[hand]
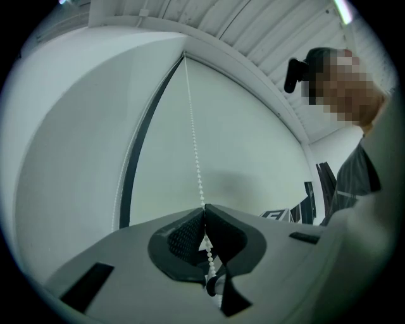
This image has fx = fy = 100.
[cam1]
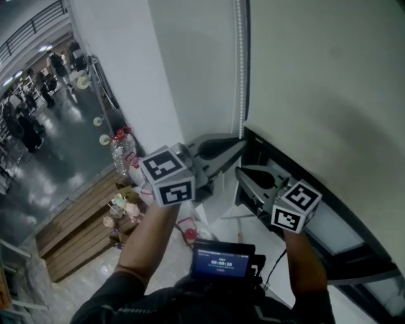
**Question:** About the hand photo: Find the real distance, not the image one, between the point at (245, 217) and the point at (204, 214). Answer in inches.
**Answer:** roughly 1.8 in

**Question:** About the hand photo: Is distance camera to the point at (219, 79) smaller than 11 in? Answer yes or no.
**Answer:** no

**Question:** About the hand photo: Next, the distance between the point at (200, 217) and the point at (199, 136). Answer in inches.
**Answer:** roughly 10.6 in

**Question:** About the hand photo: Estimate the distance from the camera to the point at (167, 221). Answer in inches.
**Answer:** roughly 2.7 in

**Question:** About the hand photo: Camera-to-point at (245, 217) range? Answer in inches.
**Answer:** roughly 2.8 in

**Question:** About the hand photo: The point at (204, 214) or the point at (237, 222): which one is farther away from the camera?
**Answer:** the point at (204, 214)

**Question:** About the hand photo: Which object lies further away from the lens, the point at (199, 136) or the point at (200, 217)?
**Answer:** the point at (199, 136)

